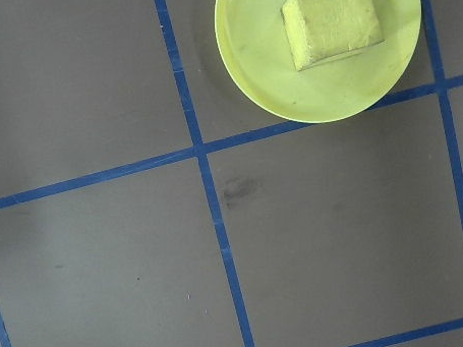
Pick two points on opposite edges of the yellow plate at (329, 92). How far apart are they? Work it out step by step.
Physical span ~ 17.9 cm
Opposite edges: (217, 40), (416, 40)
Span in the image = 416 - 217 = 199 px
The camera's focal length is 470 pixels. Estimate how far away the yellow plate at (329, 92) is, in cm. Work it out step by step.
Distance = focal length * physical span / span in the image = 470 * 17.9 / 199 = 42.3 cm
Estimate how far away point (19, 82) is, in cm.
44.6
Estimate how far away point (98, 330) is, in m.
0.482
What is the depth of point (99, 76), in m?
0.444
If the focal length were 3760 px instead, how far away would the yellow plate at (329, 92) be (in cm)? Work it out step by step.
Distance = focal length * physical span / span in the image = 3760 * 17.9 / 199 = 338.2 cm
